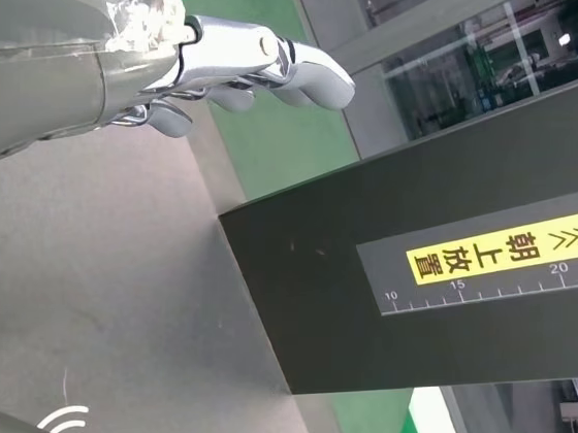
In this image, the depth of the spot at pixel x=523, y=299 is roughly 240 millimeters.
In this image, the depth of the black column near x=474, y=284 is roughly 248 millimeters.
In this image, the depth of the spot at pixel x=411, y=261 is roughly 259 millimeters.
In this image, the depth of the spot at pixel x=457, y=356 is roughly 262 millimeters.
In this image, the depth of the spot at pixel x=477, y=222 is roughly 239 millimeters.
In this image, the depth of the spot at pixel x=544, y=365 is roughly 244 millimeters.
